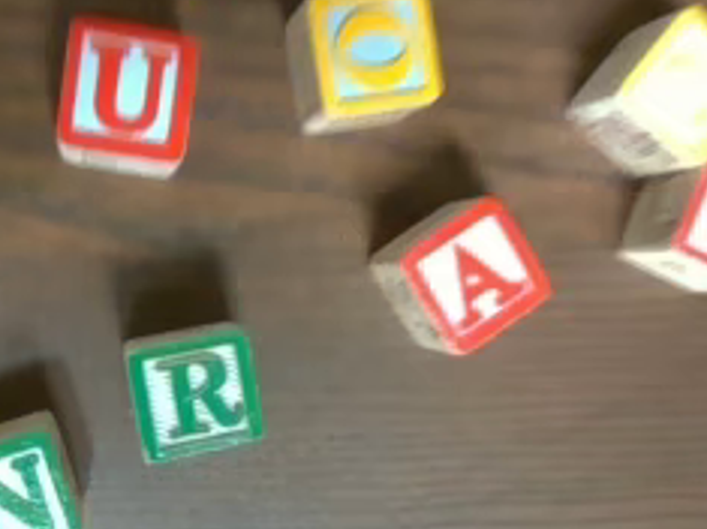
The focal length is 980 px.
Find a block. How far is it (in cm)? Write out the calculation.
Location: (461, 275)
Opposite edges: (425, 223), (500, 335)
Span in the image = √((500 − 425)² + (335 − 223)²) = 135 px
True span ≈ 3.4 cm
Depth = focal length × true span / span in the image = 980 × 3.4 / 135 = 24.7 cm
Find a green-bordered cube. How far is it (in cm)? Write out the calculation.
Location: (194, 368)
Opposite edges: (132, 405), (256, 380)
Span in the image = √((256 − 132)² + (405 − 380)²) = 126 px
True span ≈ 3.0 cm
Depth = focal length × true span / span in the image = 980 × 3.0 / 126 = 23.3 cm
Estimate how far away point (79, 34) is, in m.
0.23
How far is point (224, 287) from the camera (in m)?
0.27
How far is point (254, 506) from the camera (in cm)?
27.2
